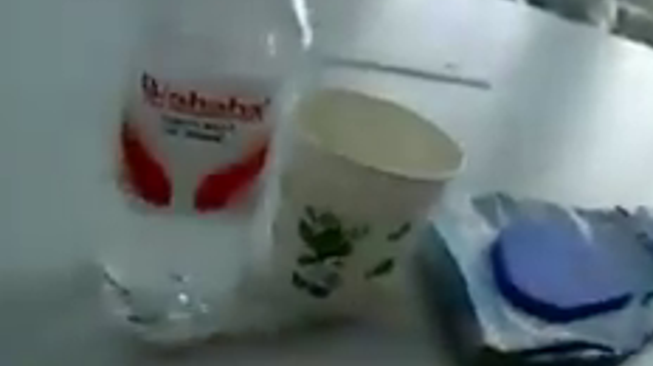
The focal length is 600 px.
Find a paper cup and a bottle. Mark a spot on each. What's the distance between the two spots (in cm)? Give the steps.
Paper cup: pixel (333, 184), depth ~ 21.2 cm
Bottle: pixel (226, 29), depth ~ 16.1 cm
Difference across the image ~ 5.6 cm
Depth difference = 21.2 - 16.1 = 5.1 cm
Distance = sqrt(difference across the image**2 + depth difference**2) = sqrt(5.6**2 + 5.1**2) = 7.6 cm
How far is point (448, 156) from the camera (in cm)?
24.3
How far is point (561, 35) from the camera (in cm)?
110.3
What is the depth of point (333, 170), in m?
0.210
